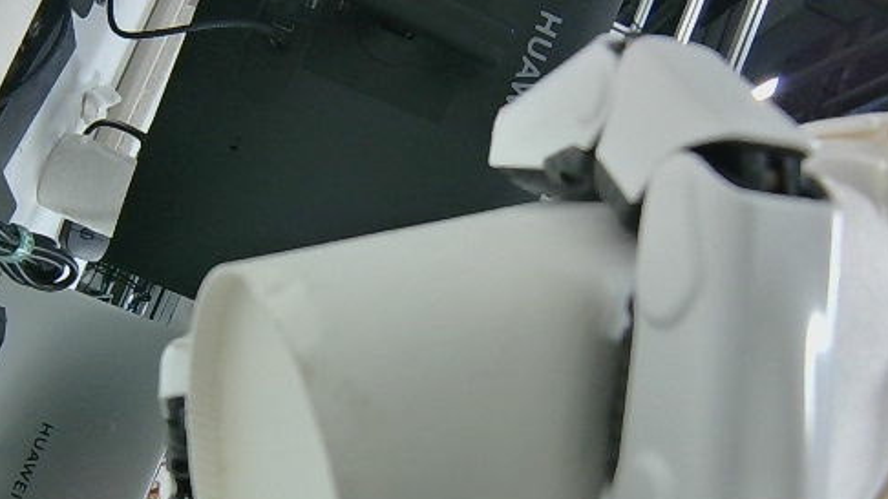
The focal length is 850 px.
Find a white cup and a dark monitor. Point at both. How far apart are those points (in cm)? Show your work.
White cup: at (402, 393), depth ~ 8.9 cm
Dark monitor: at (346, 130), depth ~ 67.6 cm
Offset in the image plane ~ 16.7 cm
Depth offset = 67.6 - 8.9 = 58.7 cm
Straight-line distance = sqrt(offset in the image plane**2 + depth offset**2) = sqrt(16.7**2 + 58.7**2) = 61.0 cm
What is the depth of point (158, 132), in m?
0.691
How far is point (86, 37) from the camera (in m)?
0.767
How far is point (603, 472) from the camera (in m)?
0.097
